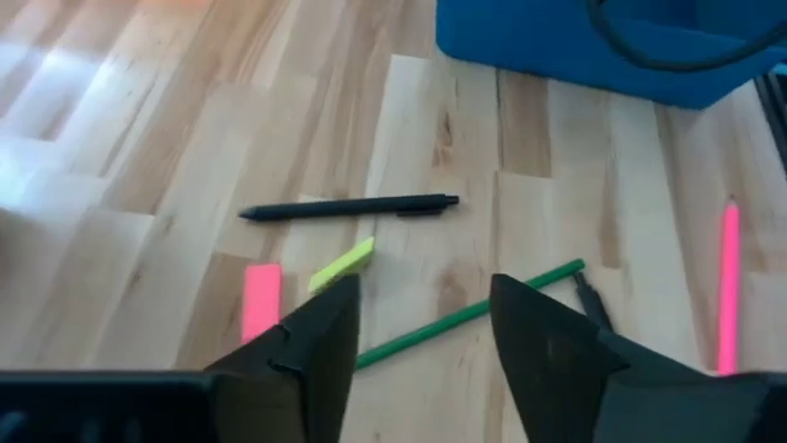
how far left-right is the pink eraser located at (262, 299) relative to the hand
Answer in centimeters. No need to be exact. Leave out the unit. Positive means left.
+9
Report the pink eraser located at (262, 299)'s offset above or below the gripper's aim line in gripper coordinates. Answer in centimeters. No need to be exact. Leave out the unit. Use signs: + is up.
-7
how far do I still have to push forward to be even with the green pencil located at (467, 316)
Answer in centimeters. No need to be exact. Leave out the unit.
11
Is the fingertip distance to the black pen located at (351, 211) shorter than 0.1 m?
No.
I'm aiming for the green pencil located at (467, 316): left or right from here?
right
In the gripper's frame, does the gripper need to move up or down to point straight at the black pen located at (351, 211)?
down
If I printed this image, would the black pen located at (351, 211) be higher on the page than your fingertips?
Yes.
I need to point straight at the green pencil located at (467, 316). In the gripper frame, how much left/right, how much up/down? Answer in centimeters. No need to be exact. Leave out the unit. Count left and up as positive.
(-3, -8)
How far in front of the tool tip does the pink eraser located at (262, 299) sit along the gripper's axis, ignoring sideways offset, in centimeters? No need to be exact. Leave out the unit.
11
